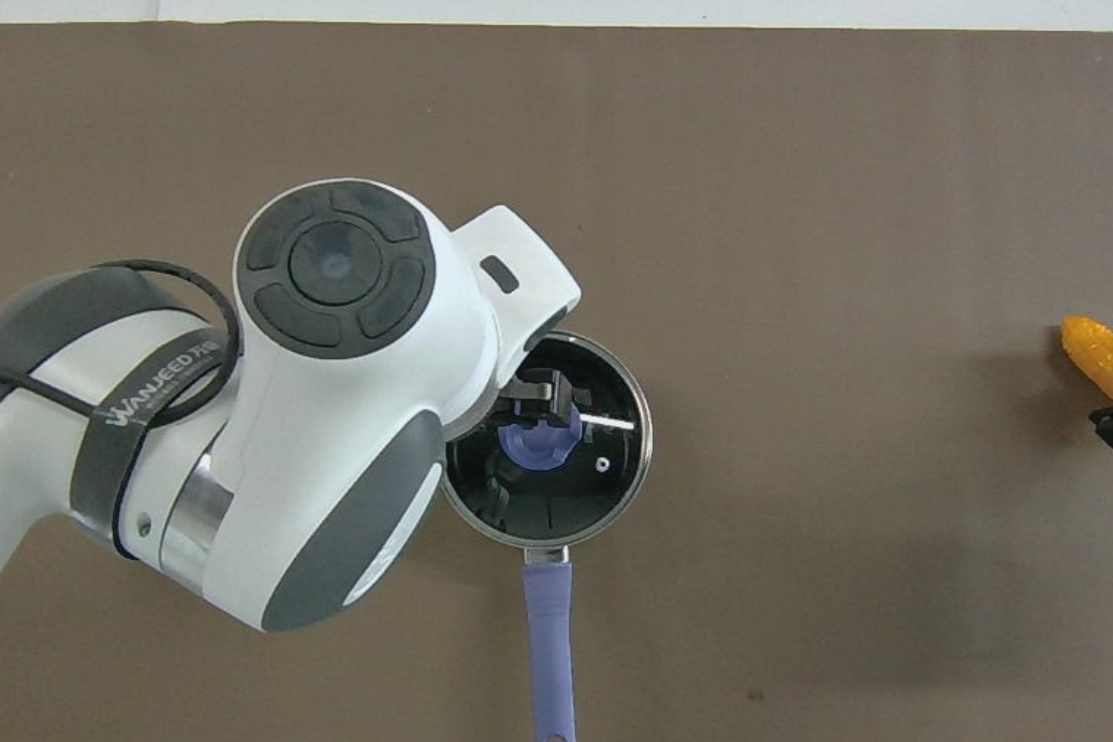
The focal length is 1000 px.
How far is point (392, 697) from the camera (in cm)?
84.8
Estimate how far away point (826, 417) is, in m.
0.885
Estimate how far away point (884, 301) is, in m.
0.897
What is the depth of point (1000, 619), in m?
0.857
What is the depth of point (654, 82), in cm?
92.7
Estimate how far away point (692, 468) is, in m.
0.880
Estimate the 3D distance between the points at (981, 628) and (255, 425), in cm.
70.8
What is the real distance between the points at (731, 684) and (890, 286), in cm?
37.7
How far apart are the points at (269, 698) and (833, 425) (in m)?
0.539
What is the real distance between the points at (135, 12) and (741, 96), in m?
0.568
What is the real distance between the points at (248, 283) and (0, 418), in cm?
10.4
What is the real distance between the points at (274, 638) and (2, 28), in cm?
61.8
